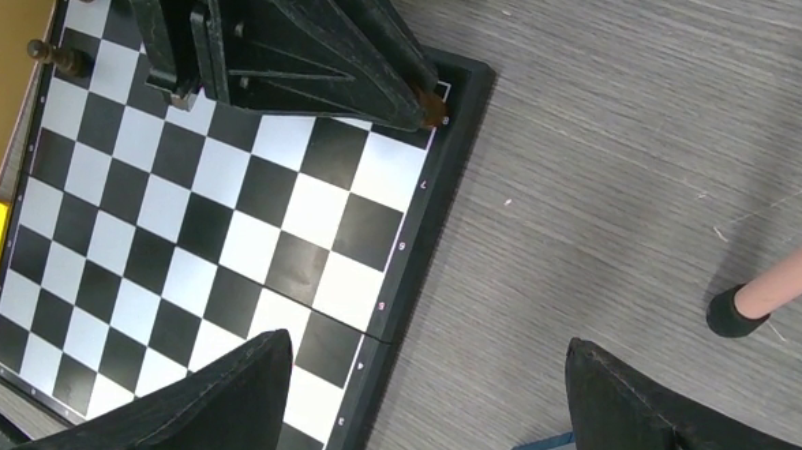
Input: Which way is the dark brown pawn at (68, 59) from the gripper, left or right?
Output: left
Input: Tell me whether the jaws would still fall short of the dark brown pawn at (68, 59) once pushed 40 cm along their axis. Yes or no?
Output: no
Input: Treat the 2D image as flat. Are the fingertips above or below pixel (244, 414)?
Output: above
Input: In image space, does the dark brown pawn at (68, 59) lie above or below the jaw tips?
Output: above
